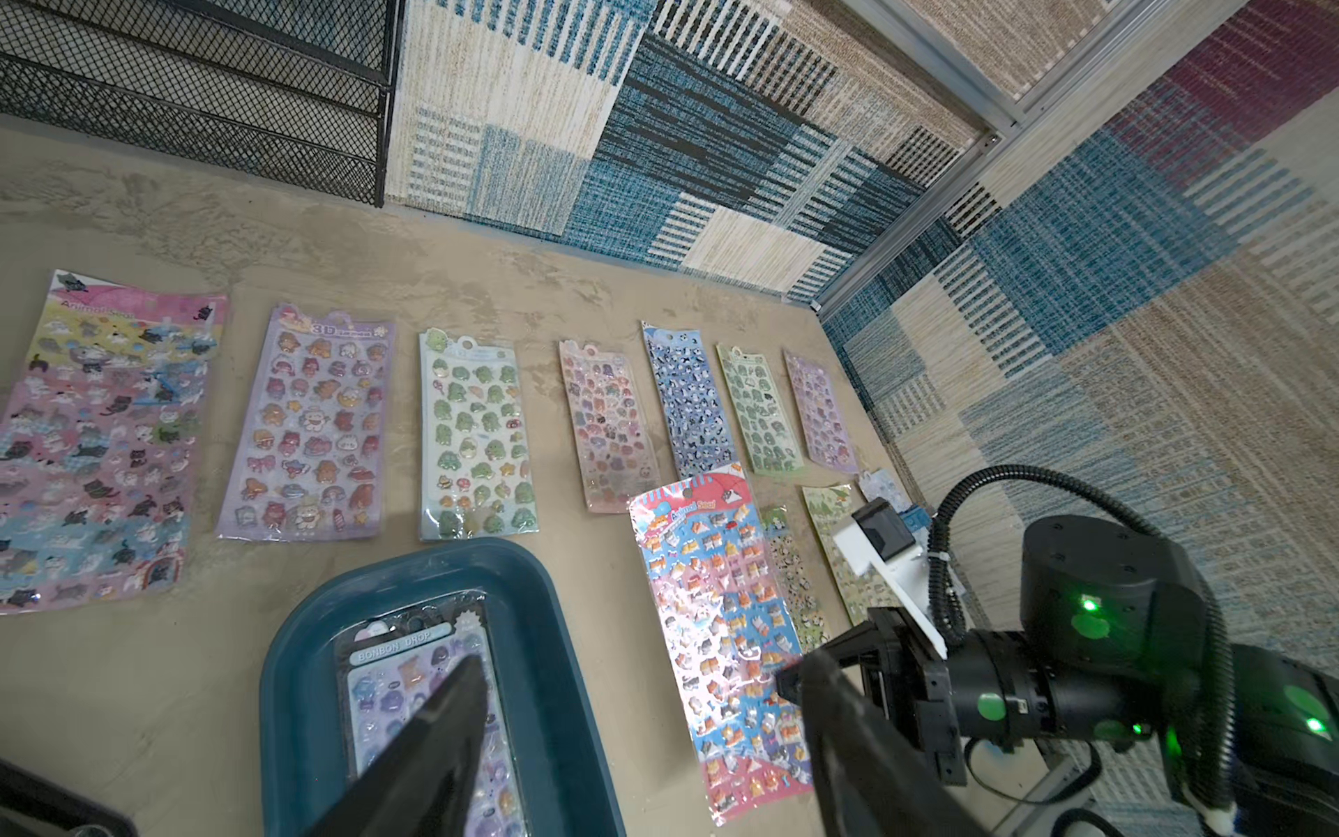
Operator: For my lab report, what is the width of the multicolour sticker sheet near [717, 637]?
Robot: ~9.7 cm
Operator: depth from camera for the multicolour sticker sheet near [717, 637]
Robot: ~35.1 cm
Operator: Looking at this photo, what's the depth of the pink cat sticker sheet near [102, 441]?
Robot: ~30.0 cm
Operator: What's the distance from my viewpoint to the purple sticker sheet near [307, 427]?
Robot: ~36.5 cm
